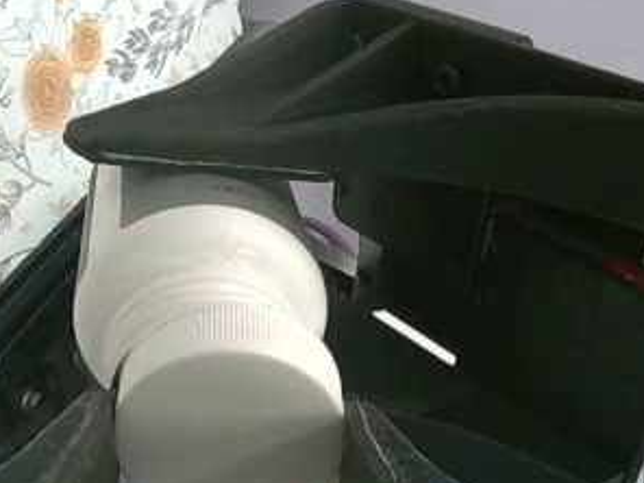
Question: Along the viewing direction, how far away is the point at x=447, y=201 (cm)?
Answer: 20.6 cm.

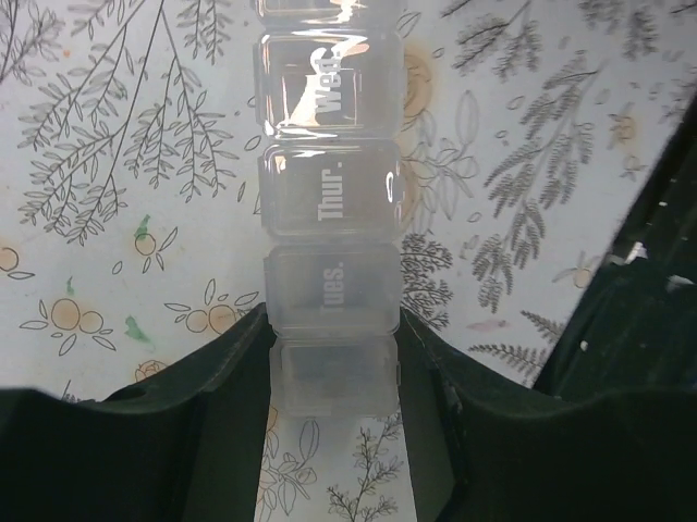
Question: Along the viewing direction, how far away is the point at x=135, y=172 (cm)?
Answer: 15.9 cm.

